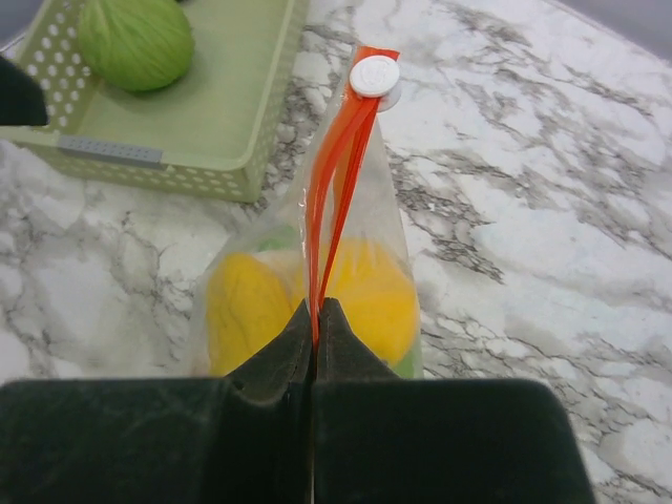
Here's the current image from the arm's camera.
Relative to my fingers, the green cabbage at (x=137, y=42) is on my left.
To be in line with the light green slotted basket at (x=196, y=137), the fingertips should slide 5.1 in left.
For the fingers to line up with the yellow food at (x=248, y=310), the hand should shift 1.6 in left.
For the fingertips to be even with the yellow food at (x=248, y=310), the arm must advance 1.3 in.
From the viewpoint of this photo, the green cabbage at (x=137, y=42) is 13.8 in away.
